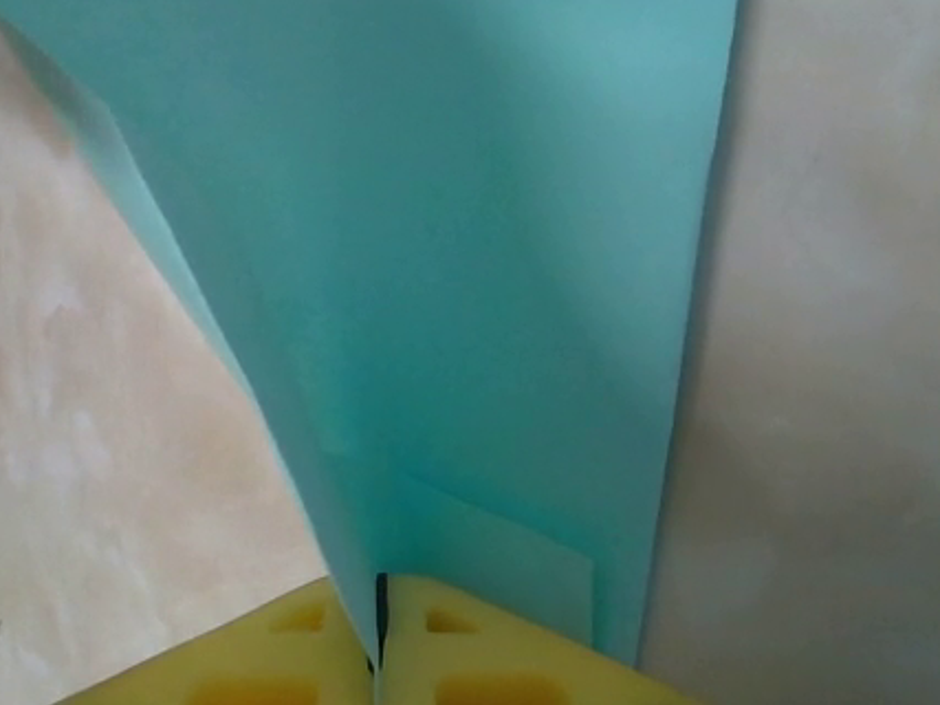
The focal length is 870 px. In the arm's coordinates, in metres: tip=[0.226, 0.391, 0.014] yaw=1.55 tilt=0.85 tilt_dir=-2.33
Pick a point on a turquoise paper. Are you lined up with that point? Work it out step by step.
Turquoise paper: at (370, 27)
Spot straight below the gripper: (407, 613)
Offset right in the picture ≈ 0.000 m
Offset up in the picture ≈ 0.066 m
Picture right, in the arm's axes = (cos(yaw), sin(yaw)) = (cos(1.55), sin(1.55)) = (0.021, 1.000)
Picture up, in the arm's axes = (-sin(yaw), cos(yaw)) = (-1.000, 0.021)
Move = offset right * picture right + offset up * picture up = 0.000 * (0.021, 1.000) + 0.066 * (-1.000, 0.021) = (-0.066, 0.001) m
Target = tip + move = (0.226, 0.391) + (-0.066, 0.001) = (0.160, 0.392) m
Distance to move = sqrt((-0.066)^2 + 0.001^2) = 0.066 m
Lined up (within 0.02 m)? 0.066 >= 0.02, so no
